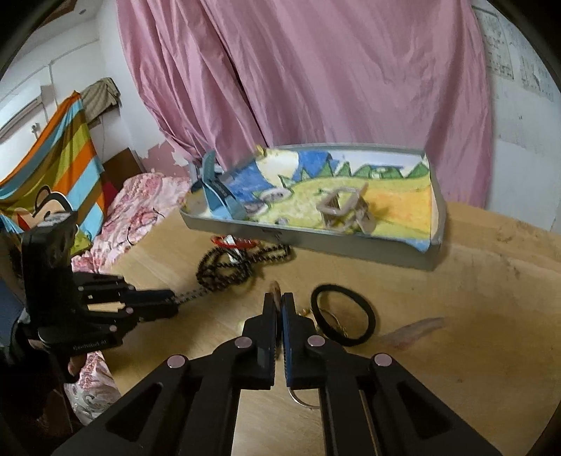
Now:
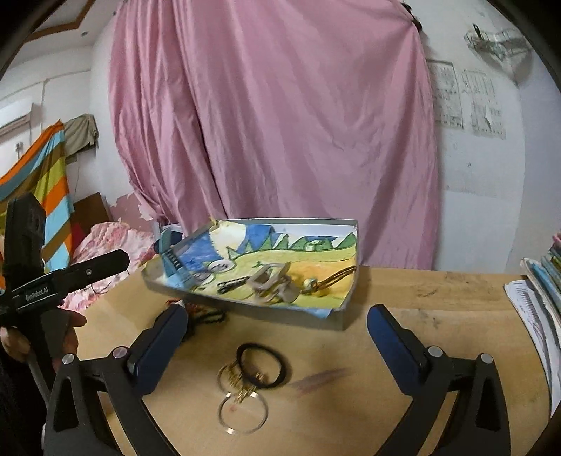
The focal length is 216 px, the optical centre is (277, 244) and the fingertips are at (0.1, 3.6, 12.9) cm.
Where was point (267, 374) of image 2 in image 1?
[350, 326]
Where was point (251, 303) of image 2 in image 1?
[325, 233]
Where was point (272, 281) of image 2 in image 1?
[349, 206]
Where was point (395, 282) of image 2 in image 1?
[474, 221]
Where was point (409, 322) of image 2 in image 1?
[494, 268]
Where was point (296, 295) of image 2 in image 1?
[373, 226]
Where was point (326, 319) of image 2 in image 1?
[425, 252]
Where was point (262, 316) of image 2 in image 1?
[337, 250]
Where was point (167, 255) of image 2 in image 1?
[210, 185]
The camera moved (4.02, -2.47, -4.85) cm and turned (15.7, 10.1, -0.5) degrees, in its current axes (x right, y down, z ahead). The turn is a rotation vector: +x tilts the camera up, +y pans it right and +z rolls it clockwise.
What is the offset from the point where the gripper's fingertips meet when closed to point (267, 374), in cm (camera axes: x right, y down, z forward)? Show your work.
Same point in image 1: (350, 326)
Lens distortion: too large to triangulate
Depth by eye ~ 18.6 cm
Right of the camera ~ -1.0 cm
Down from the camera ~ 12.9 cm
From the fingertips = (right, down, depth) - fingertips = (-1.0, 12.9, 18.6) - (0.1, 3.6, 12.9) = (-1.1, 9.3, 5.7) cm
Would closing now pinch that exact spot? no
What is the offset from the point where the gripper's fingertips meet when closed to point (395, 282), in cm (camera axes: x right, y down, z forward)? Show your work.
Same point in image 1: (474, 221)
Lens distortion: too large to triangulate
Depth by eye ~ 26.9 cm
Right of the camera ~ 16.7 cm
Down from the camera ~ 5.4 cm
From the fingertips = (right, down, depth) - fingertips = (16.7, 5.4, 26.9) - (0.1, 3.6, 12.9) = (16.6, 1.8, 14.0) cm
Would closing now pinch that exact spot? no
